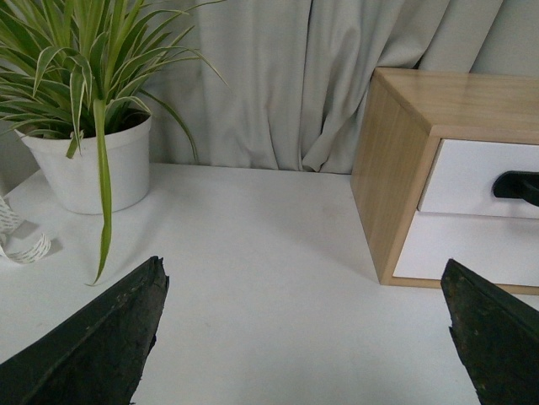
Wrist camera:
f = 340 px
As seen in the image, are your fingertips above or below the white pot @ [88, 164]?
The fingertips appear below the white pot @ [88, 164] in the image.

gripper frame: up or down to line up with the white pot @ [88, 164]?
Shift down.

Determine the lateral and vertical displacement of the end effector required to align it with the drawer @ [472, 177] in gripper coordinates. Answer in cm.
It's 18.9 centimeters to the right and 6.8 centimeters down in the gripper's frame.

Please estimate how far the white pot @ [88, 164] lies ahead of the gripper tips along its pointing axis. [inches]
13.2 inches in the pointing direction.

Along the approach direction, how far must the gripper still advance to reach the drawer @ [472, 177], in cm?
Roughly 21.8 centimeters.

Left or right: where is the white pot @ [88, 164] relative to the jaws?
For the white pot @ [88, 164], it's left.

